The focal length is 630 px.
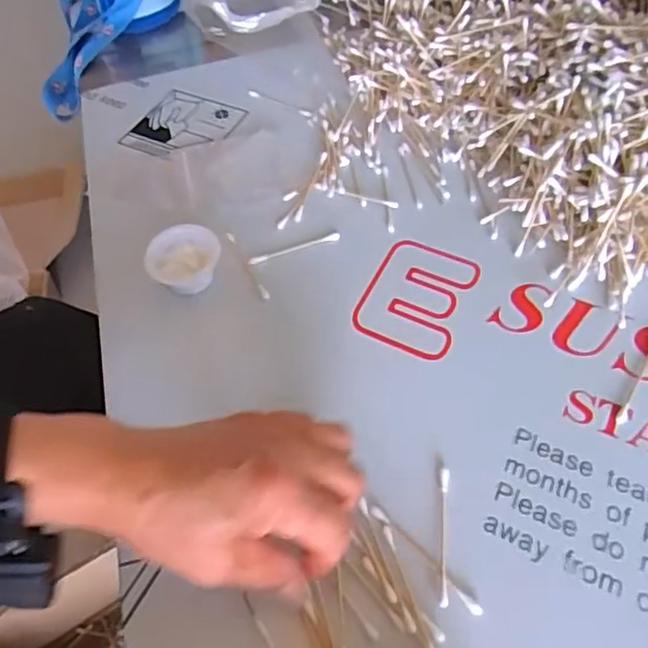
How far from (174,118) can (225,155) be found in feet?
0.30

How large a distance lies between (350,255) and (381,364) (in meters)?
0.09

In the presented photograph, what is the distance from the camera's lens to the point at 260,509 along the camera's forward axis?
0.29 meters

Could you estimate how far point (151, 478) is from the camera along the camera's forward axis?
28.8 centimetres

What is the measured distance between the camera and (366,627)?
0.34m

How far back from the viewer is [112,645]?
0.74 meters

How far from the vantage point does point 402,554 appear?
36.1 centimetres

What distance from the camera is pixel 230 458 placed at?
0.30 meters

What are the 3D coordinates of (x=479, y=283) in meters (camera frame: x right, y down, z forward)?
(0.112, -0.031, 0.459)

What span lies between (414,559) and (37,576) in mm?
191

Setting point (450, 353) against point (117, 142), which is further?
point (117, 142)

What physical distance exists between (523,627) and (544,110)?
34.2cm

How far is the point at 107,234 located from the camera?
497 millimetres

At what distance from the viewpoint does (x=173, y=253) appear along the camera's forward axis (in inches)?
18.02

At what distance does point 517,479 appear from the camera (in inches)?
15.04

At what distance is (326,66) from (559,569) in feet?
1.52

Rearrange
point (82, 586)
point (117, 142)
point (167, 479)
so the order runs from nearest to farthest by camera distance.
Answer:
1. point (167, 479)
2. point (117, 142)
3. point (82, 586)

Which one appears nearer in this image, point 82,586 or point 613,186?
point 613,186

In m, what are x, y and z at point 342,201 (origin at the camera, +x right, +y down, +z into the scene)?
(0.015, -0.101, 0.507)

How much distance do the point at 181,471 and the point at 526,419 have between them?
21.6cm

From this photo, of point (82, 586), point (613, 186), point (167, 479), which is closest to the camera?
point (167, 479)

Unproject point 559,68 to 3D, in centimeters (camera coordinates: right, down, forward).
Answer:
(18.2, -19.8, 47.3)

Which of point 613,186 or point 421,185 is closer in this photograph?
point 613,186
